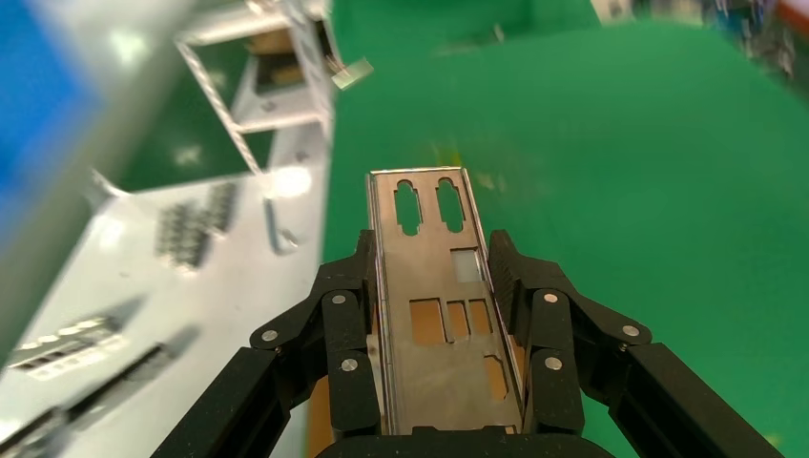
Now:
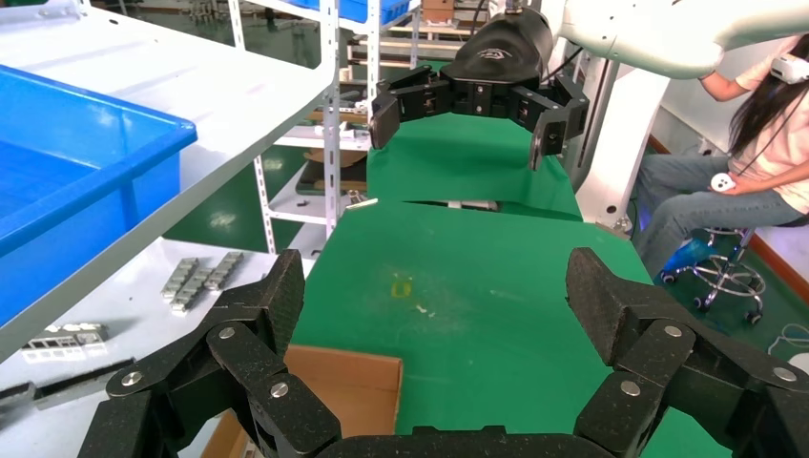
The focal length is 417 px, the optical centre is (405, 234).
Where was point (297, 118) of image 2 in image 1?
out of view
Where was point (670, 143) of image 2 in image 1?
out of view
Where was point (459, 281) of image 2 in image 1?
[516, 133]
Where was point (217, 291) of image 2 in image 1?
[222, 234]
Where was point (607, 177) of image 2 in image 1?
out of view
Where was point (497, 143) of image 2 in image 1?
out of view
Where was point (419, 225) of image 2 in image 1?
[436, 80]
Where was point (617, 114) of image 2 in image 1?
out of view
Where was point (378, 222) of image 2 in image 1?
[384, 92]
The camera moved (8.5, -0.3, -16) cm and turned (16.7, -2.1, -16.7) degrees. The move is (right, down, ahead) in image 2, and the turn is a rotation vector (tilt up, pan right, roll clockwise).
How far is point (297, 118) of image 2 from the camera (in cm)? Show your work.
Match in image 1: out of view, so can't triangulate
Depth by eye ≈ 58.3 cm
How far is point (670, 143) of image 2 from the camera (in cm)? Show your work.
Match in image 1: out of view, so can't triangulate
Depth by eye ≈ 350.8 cm
